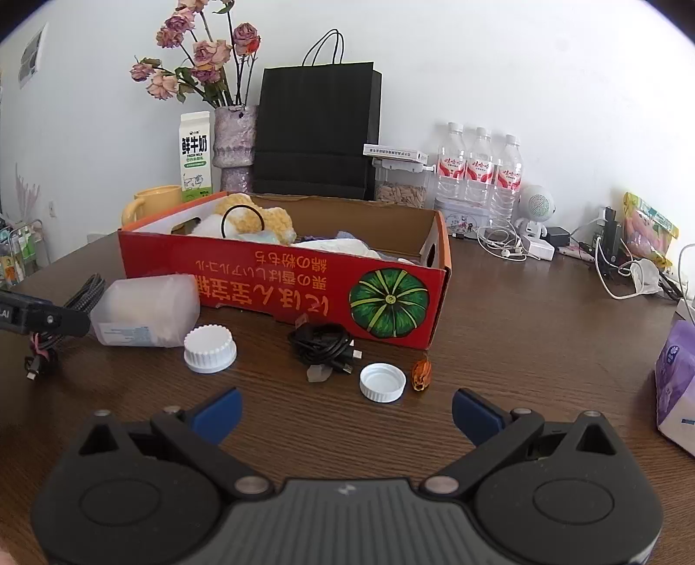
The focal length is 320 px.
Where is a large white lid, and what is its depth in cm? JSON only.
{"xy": [210, 347], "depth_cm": 21.2}
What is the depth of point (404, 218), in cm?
42.4
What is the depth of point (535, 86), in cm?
48.9
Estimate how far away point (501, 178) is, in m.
0.578
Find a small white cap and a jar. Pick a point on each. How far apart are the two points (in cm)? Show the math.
Small white cap: pixel (382, 383), depth ≈ 20.9 cm
Jar: pixel (147, 311), depth ≈ 21.0 cm
Gap across the image ≈ 18.1 cm
Depth gap = 21.0 − 20.9 = 0.1 cm
Distance = √(gap across the image² + depth gap²) = √(18.1² + 0.1²) = 18.1 cm
